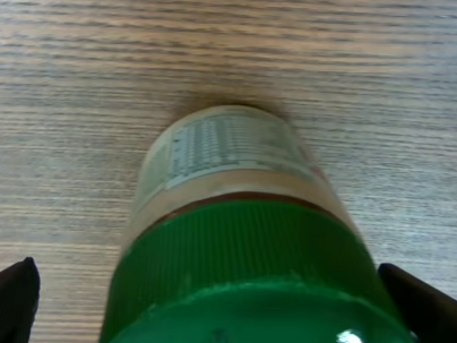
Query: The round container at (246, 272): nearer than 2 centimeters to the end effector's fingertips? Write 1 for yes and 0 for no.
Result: 0
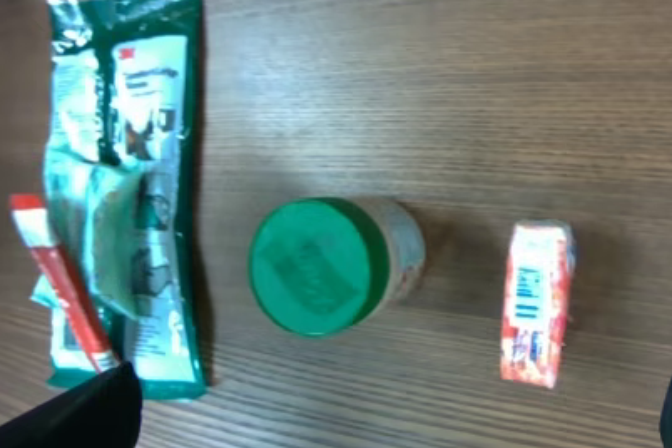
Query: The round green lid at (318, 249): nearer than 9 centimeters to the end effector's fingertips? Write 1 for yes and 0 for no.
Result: 0
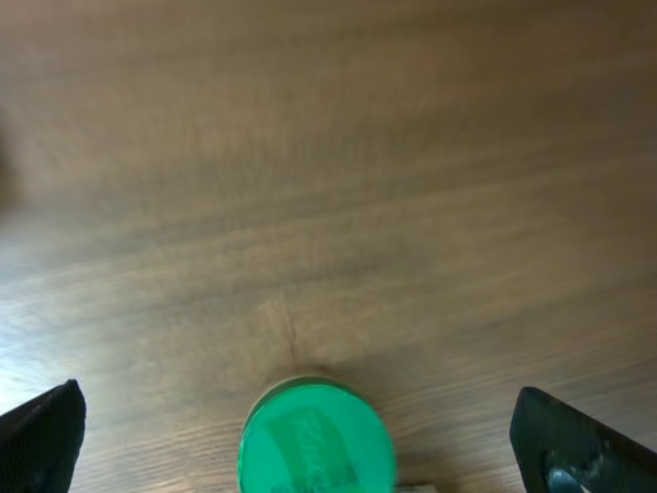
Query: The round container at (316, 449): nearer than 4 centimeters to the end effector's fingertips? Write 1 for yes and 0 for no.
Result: 0
